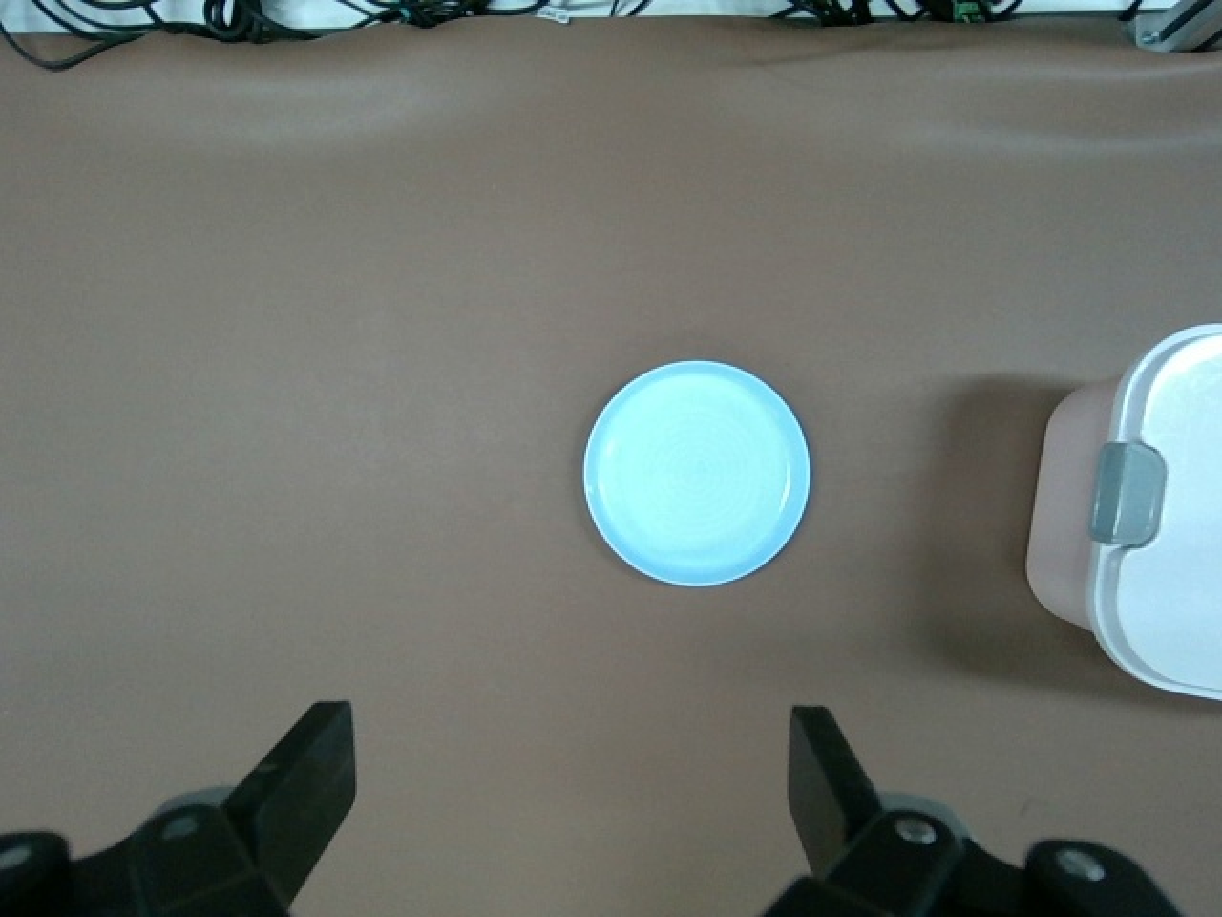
**Question:** Turning the image 90 degrees clockwise, in which half would the white container seen at (1127,524) land, top or bottom?
**Answer:** Bottom.

**Question:** If only the left half of the picture were kept, would the part of the white container seen at (1127,524) be cropped out?
**Answer:** Yes.

